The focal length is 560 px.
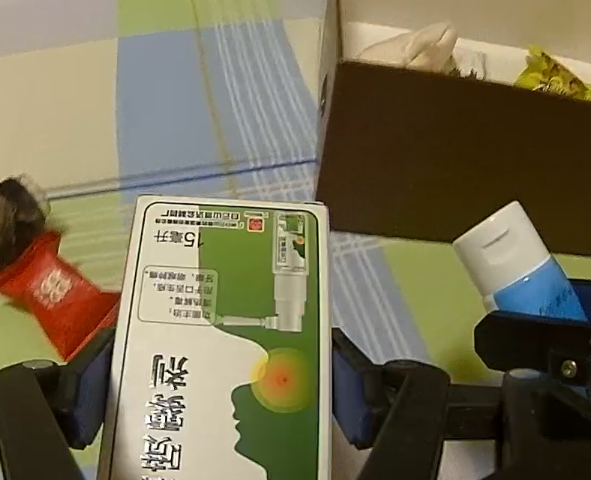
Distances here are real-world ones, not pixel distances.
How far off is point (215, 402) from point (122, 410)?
0.073ft

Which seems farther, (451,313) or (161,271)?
(451,313)

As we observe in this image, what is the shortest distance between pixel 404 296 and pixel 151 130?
8.05 inches

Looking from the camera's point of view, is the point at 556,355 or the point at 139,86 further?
the point at 139,86

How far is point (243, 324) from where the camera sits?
0.138 meters

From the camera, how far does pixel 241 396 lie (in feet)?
0.426

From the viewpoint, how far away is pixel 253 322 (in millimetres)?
138

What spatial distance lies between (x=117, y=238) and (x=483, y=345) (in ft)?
0.737

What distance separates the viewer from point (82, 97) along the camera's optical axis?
1.288 ft

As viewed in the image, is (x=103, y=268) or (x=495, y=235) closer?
(x=495, y=235)

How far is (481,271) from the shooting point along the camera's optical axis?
17.5 centimetres

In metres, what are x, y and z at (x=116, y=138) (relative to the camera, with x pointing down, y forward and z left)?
(-0.070, 0.369, 0.123)

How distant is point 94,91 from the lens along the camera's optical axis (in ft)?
1.303

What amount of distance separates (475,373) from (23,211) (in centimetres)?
26.4

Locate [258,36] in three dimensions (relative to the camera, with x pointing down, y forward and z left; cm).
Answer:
(-17.5, 46.0, 2.9)

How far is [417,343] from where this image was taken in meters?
0.296

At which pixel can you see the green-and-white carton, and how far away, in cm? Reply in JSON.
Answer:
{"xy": [223, 327], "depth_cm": 13.7}

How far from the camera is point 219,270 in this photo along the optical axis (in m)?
0.143
